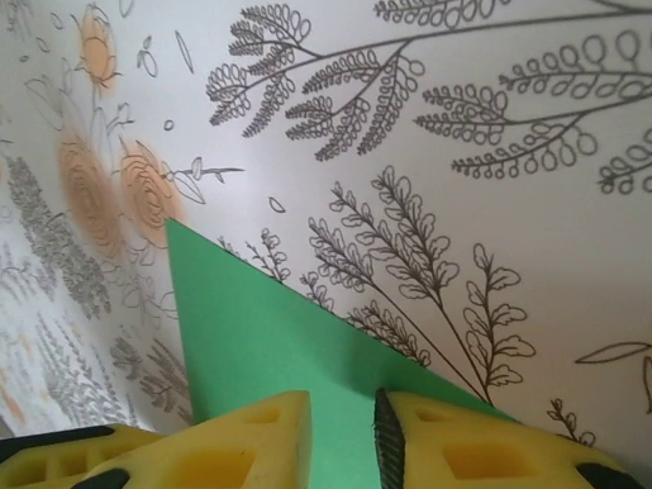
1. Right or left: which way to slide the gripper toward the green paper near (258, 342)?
left
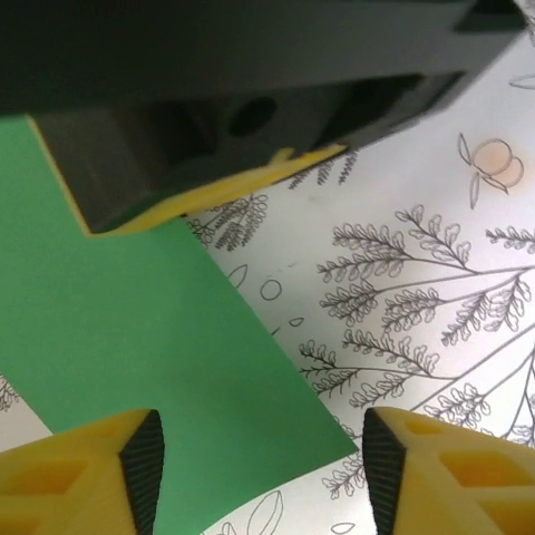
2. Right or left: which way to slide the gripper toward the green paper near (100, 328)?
left
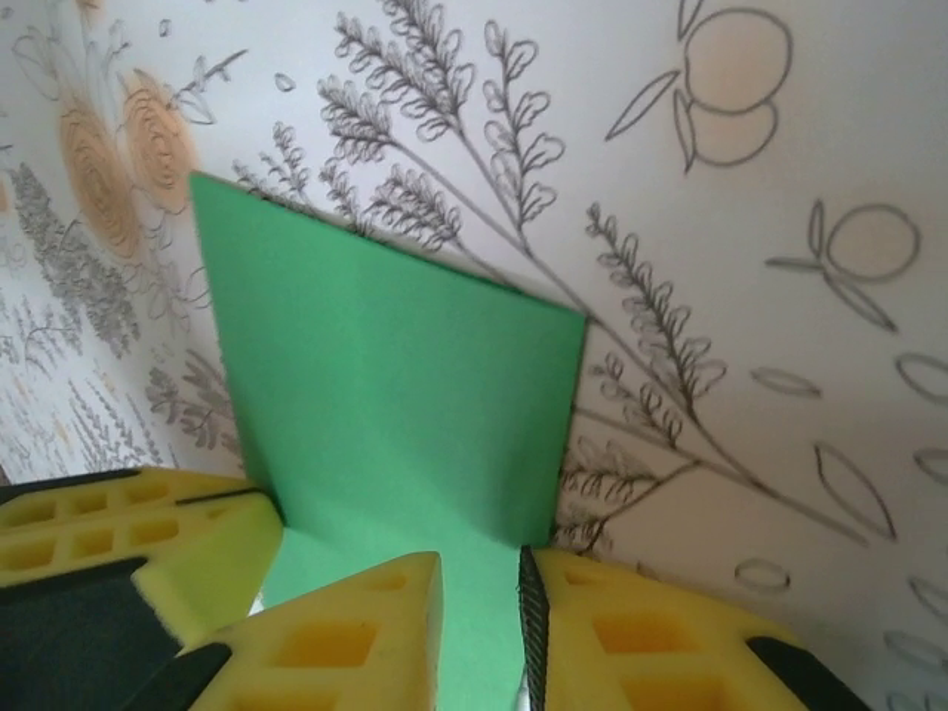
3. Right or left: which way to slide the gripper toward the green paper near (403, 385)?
left
